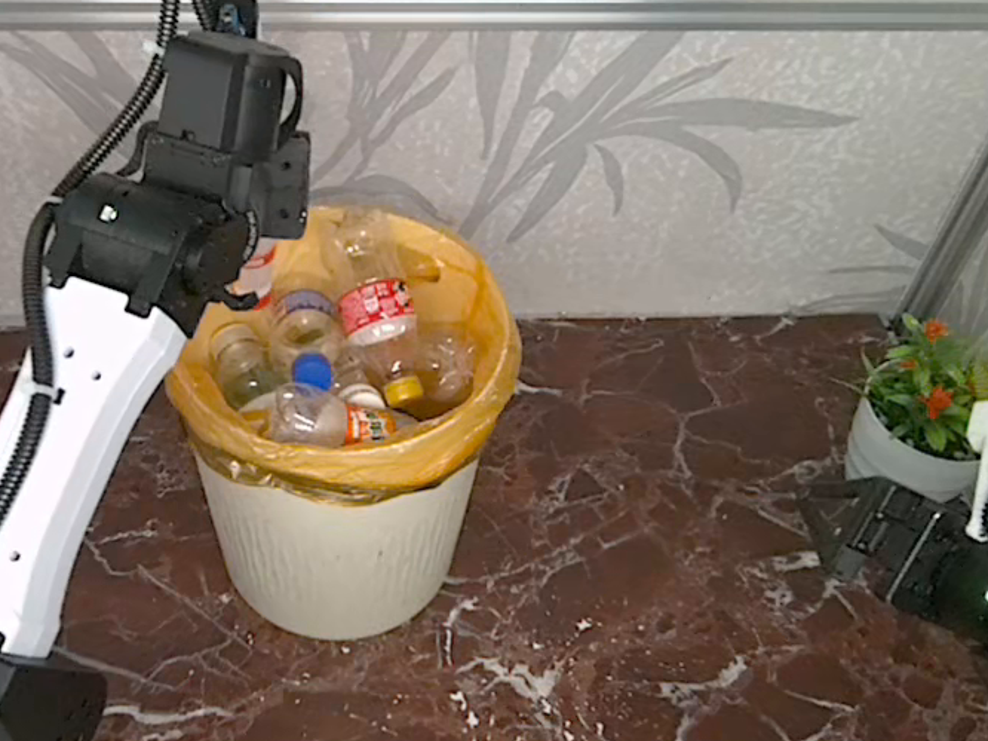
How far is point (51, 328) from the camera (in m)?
0.533
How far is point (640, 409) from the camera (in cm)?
115.7
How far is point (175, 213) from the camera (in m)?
0.542
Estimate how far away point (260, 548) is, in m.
0.877
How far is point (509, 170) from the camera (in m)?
1.126
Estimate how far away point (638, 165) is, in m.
1.125
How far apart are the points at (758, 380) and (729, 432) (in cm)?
9.2
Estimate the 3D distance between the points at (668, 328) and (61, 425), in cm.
88.1
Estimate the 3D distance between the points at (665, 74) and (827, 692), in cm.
58.6
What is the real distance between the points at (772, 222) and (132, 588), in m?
0.769
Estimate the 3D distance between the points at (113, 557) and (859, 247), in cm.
86.3
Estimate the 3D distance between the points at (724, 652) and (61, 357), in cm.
70.0
